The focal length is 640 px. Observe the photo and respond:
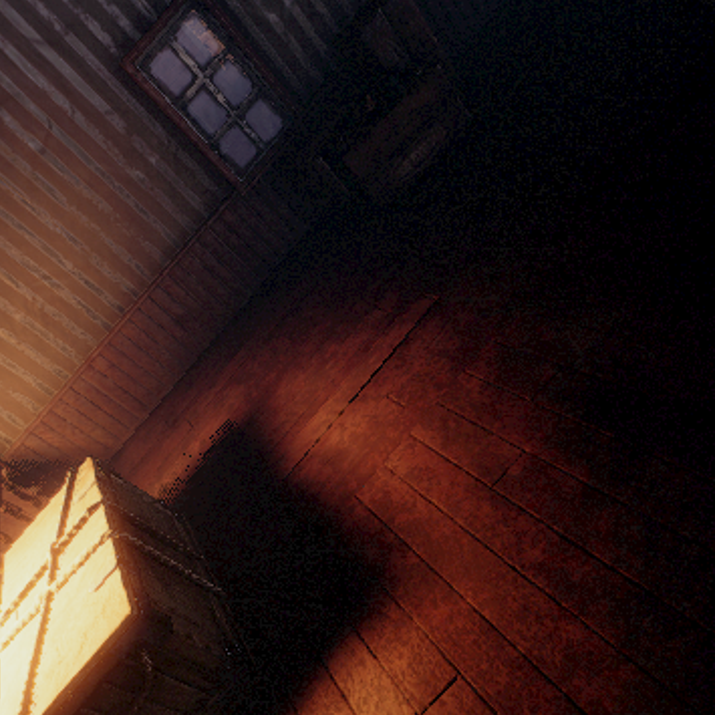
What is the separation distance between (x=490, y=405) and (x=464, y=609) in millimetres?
1204

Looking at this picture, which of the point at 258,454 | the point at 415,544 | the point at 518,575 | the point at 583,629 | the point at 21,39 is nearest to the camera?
the point at 583,629

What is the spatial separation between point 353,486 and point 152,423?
3.66 m

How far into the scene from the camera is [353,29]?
21.4 feet

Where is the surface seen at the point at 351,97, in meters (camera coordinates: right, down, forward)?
(-0.07, -2.46, 6.82)

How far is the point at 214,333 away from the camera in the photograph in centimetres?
720

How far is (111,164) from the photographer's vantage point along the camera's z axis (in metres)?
6.47

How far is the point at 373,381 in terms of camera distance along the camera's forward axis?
14.8 feet

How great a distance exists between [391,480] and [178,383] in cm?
404

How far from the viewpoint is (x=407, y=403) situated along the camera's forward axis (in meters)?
4.09

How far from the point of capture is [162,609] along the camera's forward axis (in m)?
3.19

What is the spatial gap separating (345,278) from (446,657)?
3.86m

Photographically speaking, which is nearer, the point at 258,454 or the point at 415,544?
the point at 415,544

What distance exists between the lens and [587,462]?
9.53 ft

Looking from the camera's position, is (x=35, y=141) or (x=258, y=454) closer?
(x=258, y=454)

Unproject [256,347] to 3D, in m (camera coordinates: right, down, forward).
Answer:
(-0.97, -0.06, 6.26)

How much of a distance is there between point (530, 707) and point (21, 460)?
599cm

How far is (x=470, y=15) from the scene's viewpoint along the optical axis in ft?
25.3

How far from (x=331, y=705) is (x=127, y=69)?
5.77m

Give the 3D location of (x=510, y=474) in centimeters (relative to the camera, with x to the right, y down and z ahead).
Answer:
(76, 59, 315)

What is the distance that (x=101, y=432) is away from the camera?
6.88 meters

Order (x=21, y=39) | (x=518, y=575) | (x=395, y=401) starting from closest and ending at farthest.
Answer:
(x=518, y=575), (x=395, y=401), (x=21, y=39)

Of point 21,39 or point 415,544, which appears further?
point 21,39
